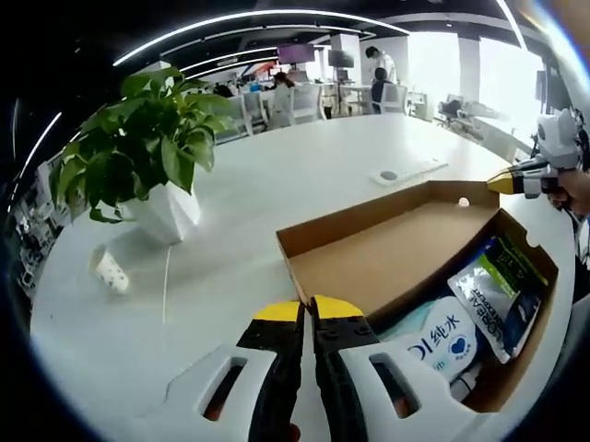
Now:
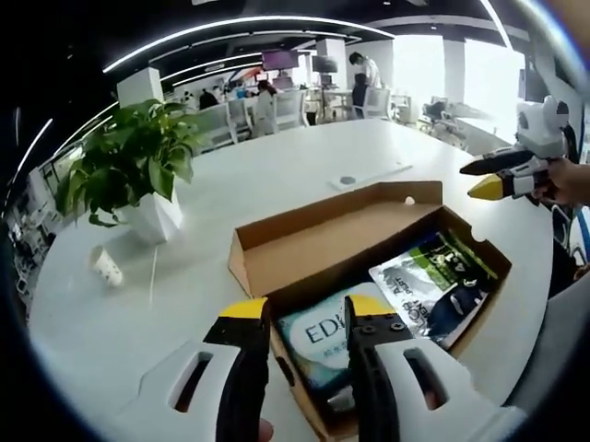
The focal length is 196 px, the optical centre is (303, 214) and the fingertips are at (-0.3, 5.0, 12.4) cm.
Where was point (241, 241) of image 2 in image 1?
[284, 246]
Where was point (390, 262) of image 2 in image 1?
[464, 271]
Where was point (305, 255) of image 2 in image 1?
[368, 262]
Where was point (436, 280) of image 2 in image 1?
[504, 288]
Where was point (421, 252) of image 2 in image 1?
[488, 259]
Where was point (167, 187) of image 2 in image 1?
[185, 175]
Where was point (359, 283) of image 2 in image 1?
[440, 296]
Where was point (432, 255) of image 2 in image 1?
[497, 262]
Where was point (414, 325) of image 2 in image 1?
[492, 339]
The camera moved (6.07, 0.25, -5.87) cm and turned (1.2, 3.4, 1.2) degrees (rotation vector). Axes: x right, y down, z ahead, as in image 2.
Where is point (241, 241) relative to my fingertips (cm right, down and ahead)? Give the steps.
Match in image 1: (284, 246)
Lens distortion: small
Corrected for the turn = (284, 246) rotated by (-1.2, -3.4, -1.2) degrees = (273, 251)
Shift in x = 273 - 241 = 32 px
Pixels from centre = 273 - 303 = -30 px
Depth = (focal length × move right - pixels from centre × move ahead) / shift = (196 × 6.07 - (-30) × (-5.87)) / 32 = (1189.72 - 176.1) / 32 = 1013.62 / 32 = 31.7 cm
Right of the camera ≈ -10.3 cm
Down from the camera ≈ 4.6 cm
From the fingertips = (right, down, depth) - fingertips = (-10.3, 4.6, 31.7) - (-0.3, 5.0, 12.4) = (-10.0, -0.4, 19.3) cm
Between the fingers? no
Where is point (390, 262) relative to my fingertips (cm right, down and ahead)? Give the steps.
Match in image 1: (464, 271)
Lens distortion: too large to triangulate
Depth by eye ≈ 22.0 cm
Right of the camera ≈ 10.7 cm
Down from the camera ≈ 6.0 cm
From the fingertips = (right, down, depth) - fingertips = (10.7, 6.0, 22.0) - (-0.3, 5.0, 12.4) = (11.0, 1.0, 9.6) cm
Between the fingers? no
